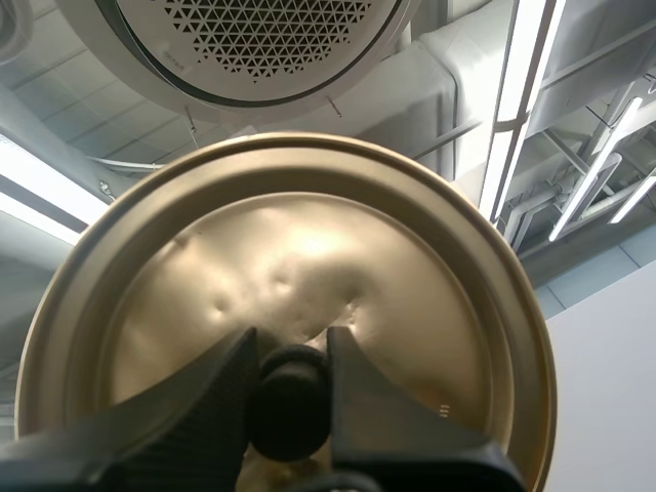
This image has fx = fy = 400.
Question: Could you tell me how far apart the spot at pixel (22, 85) and the spot at pixel (16, 264) really are? Give it in m.
Answer: 0.8 m

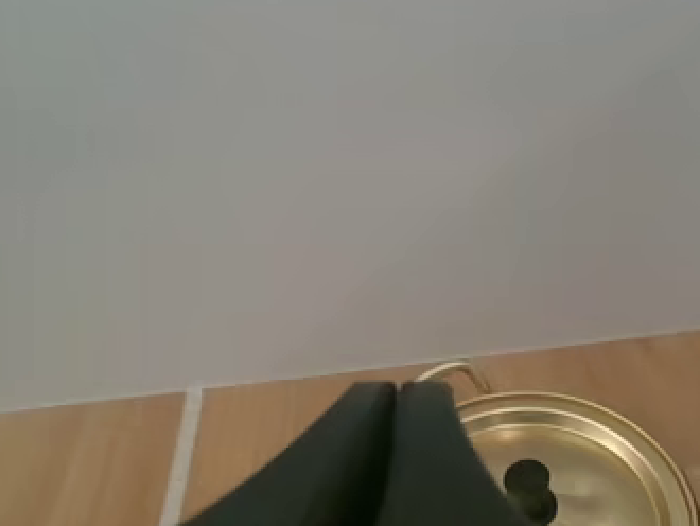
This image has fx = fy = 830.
Question: Could you tell me how far apart the spot at pixel (605, 351) and the spot at pixel (688, 230) really are? Give it in m.
Answer: 0.1 m

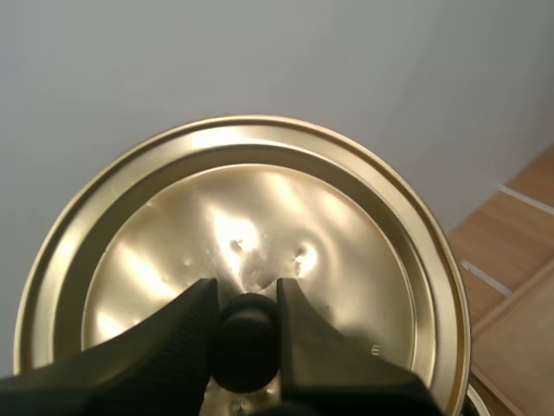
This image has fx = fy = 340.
Question: Could you tell me how far apart the spot at pixel (258, 317) and the spot at pixel (111, 126) really are? Give it in m.
Answer: 0.2 m

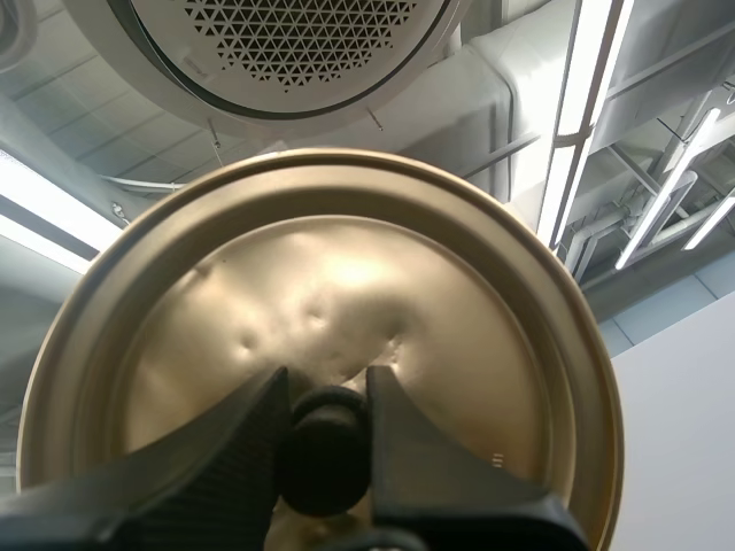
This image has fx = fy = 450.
Question: Could you tell me how far apart the spot at pixel (691, 121) and the spot at pixel (400, 131) really are? Give it in m.
Answer: 1.9 m

